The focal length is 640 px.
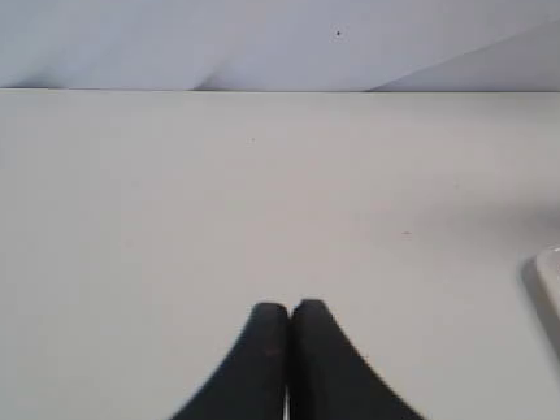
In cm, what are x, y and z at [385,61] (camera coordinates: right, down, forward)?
(11.2, -15.8, 68.1)

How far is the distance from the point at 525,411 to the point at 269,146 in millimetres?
337

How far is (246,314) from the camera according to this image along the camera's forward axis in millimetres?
402

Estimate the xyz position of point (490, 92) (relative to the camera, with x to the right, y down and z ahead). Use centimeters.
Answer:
(22.9, -12.7, 69.6)

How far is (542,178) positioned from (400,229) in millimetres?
149

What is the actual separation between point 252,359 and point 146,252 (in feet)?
1.23

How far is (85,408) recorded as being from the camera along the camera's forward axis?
1.128 ft

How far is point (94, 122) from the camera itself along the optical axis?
646 millimetres

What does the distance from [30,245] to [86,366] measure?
0.455ft

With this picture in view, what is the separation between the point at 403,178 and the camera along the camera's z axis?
543 millimetres

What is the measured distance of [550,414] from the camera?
336 millimetres

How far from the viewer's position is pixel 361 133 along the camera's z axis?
0.62 m

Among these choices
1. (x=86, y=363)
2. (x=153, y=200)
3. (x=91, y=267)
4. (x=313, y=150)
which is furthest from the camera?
(x=313, y=150)

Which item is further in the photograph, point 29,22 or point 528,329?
point 29,22

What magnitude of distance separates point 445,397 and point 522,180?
0.844 ft

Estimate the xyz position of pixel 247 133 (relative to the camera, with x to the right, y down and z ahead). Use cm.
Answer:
(-3.2, -7.5, 62.1)

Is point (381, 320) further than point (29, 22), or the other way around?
point (29, 22)

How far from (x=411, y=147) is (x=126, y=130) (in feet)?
0.90

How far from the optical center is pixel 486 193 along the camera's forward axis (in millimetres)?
521

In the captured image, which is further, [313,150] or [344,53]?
[344,53]

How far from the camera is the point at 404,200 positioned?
1.684 feet

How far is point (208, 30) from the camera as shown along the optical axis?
66.8 cm

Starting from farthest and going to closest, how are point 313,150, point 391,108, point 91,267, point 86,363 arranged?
point 391,108 → point 313,150 → point 91,267 → point 86,363
